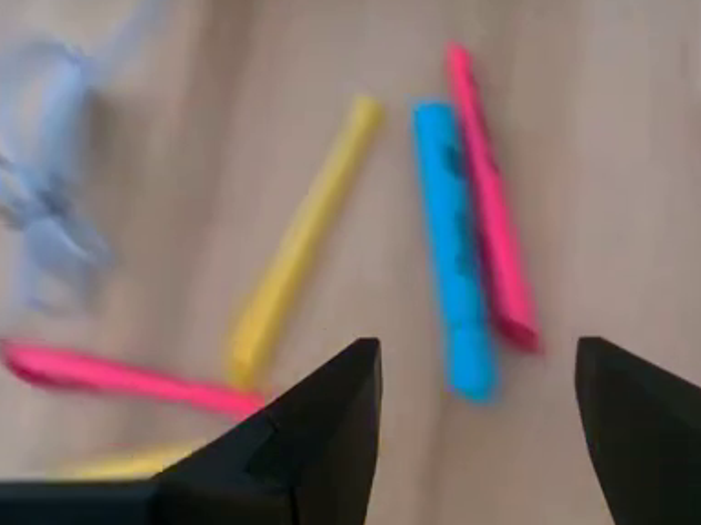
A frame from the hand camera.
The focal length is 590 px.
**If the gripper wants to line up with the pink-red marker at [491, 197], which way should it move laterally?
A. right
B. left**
A

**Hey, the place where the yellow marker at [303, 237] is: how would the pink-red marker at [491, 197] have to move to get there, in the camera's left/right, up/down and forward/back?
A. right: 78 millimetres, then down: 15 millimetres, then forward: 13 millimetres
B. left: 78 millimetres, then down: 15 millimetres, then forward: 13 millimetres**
B

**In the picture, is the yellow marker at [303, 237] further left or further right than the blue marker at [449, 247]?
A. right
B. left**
B

